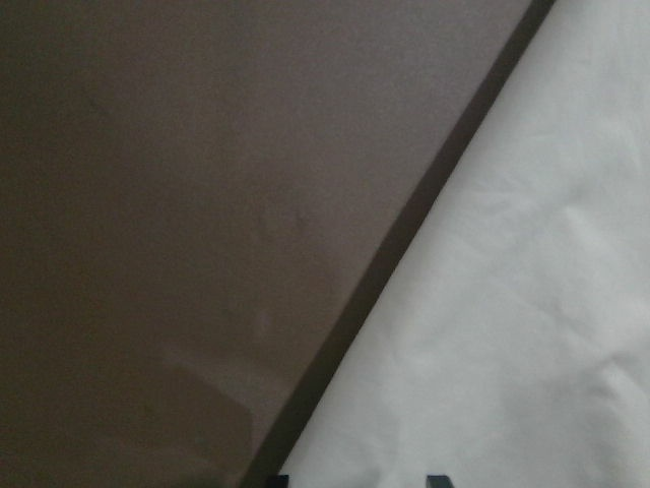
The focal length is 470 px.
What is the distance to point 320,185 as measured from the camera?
16.1 cm

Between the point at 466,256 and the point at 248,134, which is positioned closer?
the point at 248,134

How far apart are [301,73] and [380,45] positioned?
0.031m

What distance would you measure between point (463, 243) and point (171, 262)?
0.109m

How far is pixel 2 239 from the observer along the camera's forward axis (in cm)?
12.6

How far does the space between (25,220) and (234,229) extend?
0.188ft

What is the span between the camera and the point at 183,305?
14.8 centimetres

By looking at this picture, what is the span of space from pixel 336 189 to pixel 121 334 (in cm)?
8.3

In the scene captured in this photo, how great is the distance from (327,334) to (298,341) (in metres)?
0.011

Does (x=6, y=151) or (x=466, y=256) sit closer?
(x=6, y=151)

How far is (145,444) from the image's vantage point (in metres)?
0.149

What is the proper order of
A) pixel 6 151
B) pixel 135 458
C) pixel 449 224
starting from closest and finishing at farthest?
pixel 6 151 < pixel 135 458 < pixel 449 224

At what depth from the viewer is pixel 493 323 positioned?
0.645 ft

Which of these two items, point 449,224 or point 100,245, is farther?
point 449,224

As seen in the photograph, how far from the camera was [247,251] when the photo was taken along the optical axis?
0.505ft

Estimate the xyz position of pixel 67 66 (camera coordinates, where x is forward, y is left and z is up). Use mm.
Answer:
(129, 71, 49)

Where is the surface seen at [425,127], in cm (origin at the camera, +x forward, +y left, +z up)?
(17.4, -3.7, 4.4)

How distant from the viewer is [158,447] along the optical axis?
15.1cm

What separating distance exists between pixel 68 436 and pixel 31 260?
54 millimetres

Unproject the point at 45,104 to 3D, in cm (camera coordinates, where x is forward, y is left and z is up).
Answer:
(12.8, 7.6, 3.9)

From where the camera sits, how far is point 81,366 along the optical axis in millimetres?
139

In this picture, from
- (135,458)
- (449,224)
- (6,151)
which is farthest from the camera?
(449,224)

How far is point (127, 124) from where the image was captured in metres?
0.136
